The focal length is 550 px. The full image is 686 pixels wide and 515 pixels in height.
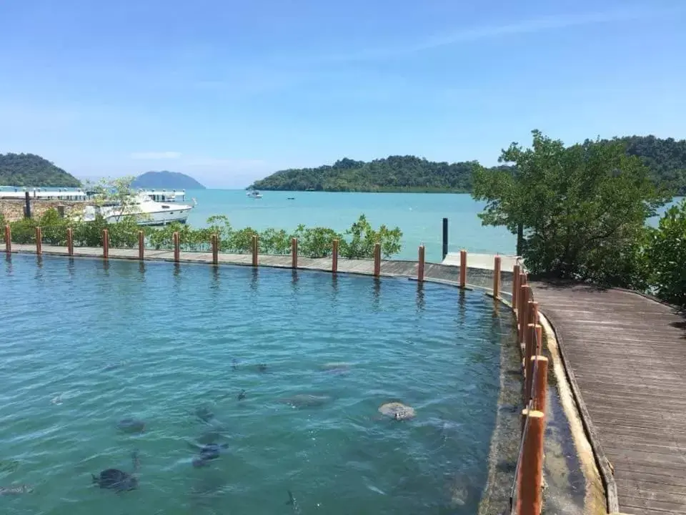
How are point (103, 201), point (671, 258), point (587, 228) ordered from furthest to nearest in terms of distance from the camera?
point (103, 201), point (587, 228), point (671, 258)

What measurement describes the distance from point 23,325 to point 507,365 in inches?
512

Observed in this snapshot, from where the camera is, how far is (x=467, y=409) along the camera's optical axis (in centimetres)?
976

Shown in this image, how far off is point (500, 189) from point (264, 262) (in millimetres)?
11470

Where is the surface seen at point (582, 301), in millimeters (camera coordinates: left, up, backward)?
(-6654, -1220, -15164)

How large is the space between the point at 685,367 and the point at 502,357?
152 inches

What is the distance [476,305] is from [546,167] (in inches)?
228

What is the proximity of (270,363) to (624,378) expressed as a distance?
7.06 metres

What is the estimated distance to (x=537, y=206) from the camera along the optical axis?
18766 mm

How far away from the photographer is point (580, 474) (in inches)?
249

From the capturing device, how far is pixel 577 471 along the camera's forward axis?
642 cm

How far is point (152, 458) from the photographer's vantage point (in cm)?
808

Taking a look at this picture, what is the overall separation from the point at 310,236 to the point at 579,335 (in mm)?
17904

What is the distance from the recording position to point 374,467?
7.91 meters

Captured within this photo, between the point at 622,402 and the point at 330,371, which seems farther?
the point at 330,371

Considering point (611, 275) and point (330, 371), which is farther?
point (611, 275)

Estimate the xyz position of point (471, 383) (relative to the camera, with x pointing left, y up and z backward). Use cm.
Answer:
(-259, -254, -1098)

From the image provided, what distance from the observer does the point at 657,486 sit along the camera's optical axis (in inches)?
232

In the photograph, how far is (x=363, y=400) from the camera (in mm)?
10258

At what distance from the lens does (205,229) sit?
30375 millimetres

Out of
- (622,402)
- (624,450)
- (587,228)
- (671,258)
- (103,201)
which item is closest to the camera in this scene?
(624,450)

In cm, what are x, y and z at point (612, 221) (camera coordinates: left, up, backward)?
(-885, 118, -1792)

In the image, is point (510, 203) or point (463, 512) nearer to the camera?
point (463, 512)
